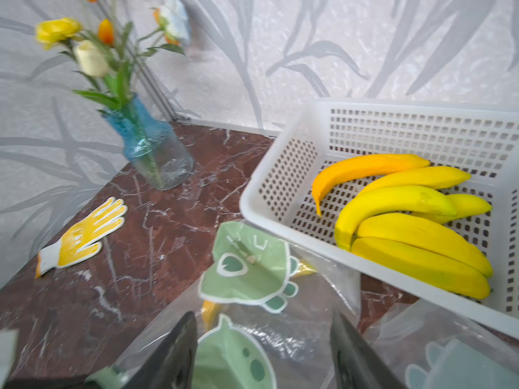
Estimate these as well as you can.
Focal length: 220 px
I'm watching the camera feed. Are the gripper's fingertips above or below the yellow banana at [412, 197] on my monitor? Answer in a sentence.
The gripper's fingertips appear below the yellow banana at [412, 197] in the image.
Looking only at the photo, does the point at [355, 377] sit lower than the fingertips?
Yes.
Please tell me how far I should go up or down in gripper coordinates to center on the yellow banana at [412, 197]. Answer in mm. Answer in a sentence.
The up/down move of the end effector in its own frame that lines it up with the yellow banana at [412, 197] is 45 millimetres down.
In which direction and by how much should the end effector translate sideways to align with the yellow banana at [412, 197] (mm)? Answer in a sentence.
Measured sideways from the fingers, the position of the yellow banana at [412, 197] is 201 millimetres to the right.
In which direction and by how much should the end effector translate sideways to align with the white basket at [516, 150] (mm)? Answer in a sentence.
Measured sideways from the fingers, the position of the white basket at [516, 150] is 334 millimetres to the right.
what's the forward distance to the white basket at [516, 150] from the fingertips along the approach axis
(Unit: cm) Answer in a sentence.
Ignoring sideways offset, the white basket at [516, 150] is ahead of the fingertips along the tool axis by 22.4 centimetres.
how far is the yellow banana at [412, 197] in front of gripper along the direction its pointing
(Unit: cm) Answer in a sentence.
Only counting the approach direction, the yellow banana at [412, 197] is forward of the fingertip plane by 20.1 centimetres.
